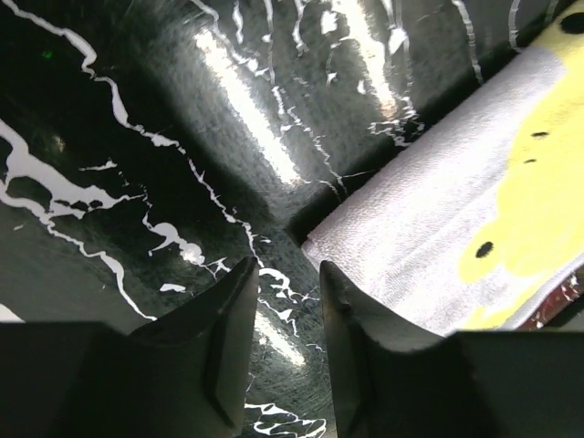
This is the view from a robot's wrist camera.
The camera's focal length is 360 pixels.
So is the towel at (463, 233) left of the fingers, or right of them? Right.
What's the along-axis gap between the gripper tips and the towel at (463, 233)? ~0.057m.
